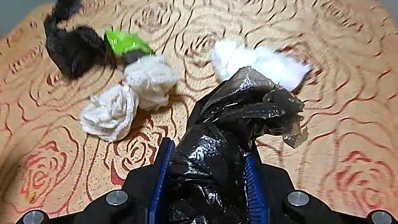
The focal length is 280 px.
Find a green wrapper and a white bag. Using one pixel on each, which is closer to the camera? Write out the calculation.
Green wrapper: at (124, 43), depth ≈ 26.9 cm
White bag: at (270, 64), depth ≈ 23.2 cm
Comparison: 23.2 < 26.9
Answer: white bag
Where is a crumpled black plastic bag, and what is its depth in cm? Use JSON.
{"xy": [210, 188], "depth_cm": 9.6}
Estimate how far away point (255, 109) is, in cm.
10.6
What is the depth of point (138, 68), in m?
0.23
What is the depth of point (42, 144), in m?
0.22
